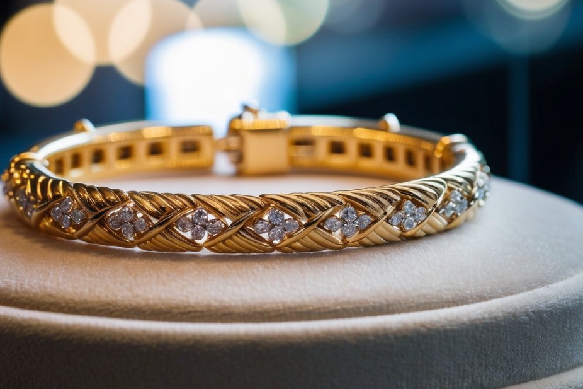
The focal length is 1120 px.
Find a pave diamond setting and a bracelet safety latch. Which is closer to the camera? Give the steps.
Pave diamond setting: pixel (347, 222), depth ≈ 14.5 cm
Bracelet safety latch: pixel (258, 141), depth ≈ 19.7 cm
Compare the depths: 14.5 < 19.7
Answer: pave diamond setting
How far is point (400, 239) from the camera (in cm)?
14.9
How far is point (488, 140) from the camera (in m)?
0.283
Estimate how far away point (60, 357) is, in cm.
12.7
